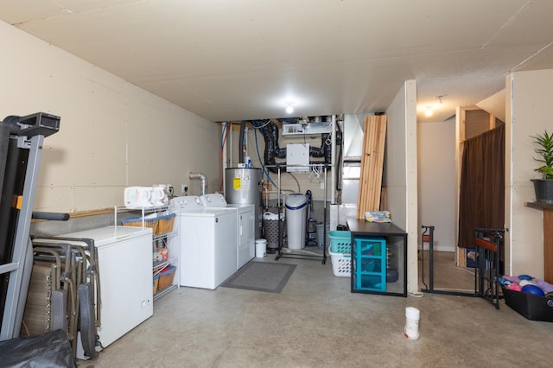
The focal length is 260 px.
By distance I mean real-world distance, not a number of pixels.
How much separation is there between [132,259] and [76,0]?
191 cm

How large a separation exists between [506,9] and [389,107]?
218cm

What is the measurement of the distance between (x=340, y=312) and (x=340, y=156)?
2947mm

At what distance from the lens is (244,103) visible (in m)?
3.88

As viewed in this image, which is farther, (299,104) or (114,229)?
(299,104)

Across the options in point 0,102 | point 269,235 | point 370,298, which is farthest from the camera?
point 269,235

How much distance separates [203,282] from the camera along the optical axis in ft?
10.2

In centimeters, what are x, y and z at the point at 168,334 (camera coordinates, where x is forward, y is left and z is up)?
(217, 89, -124)

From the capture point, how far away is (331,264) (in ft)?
13.1

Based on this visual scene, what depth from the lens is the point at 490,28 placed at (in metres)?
2.01

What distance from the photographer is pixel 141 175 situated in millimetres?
3232

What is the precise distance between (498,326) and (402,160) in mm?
1822

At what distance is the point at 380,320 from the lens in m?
2.37

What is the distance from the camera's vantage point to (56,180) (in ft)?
7.46

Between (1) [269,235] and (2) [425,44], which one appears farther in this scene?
(1) [269,235]

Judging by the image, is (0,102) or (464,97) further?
(464,97)

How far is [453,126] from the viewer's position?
15.6 feet

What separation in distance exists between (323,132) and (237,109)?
1687 mm

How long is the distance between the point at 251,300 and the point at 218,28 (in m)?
2.55

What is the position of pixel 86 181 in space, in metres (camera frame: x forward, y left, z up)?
(2.54, 1.83, 0.02)

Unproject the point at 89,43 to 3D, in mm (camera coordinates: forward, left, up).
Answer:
(2227, 1581, 1187)

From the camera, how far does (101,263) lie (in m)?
1.95

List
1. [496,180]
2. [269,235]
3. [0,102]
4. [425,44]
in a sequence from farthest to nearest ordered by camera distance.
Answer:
1. [269,235]
2. [496,180]
3. [425,44]
4. [0,102]
